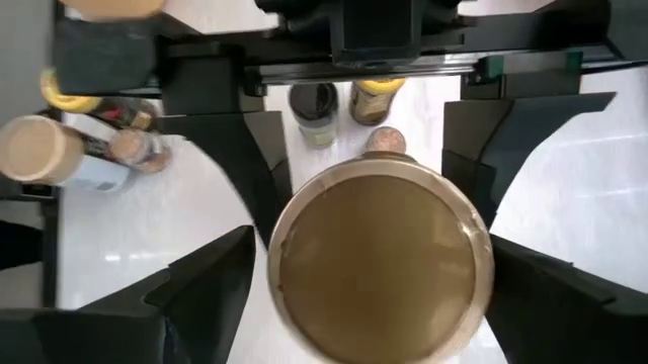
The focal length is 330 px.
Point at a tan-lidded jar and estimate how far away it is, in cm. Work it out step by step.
Pixel: (381, 254)
Edges: (268, 257), (491, 257)
Apparent size = 491 - 268 = 223 px
Actual size ~ 5.7 cm
Distance from the camera = focal length * actual size / apparent size = 330 * 5.7 / 223 = 8.4 cm
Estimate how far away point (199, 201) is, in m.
0.379
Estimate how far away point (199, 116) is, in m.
0.089
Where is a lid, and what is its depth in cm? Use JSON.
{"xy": [73, 104], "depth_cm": 28.5}
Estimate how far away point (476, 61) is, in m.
0.099
